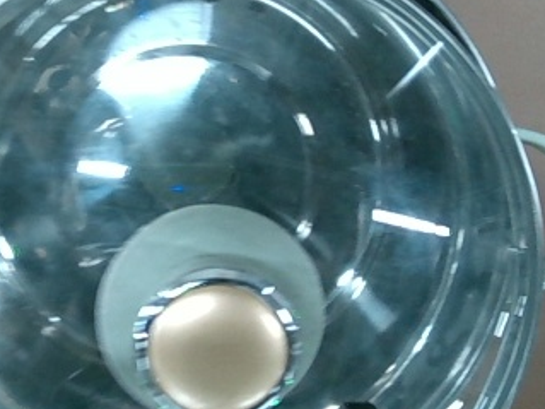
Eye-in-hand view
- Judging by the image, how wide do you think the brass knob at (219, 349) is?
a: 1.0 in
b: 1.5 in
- b
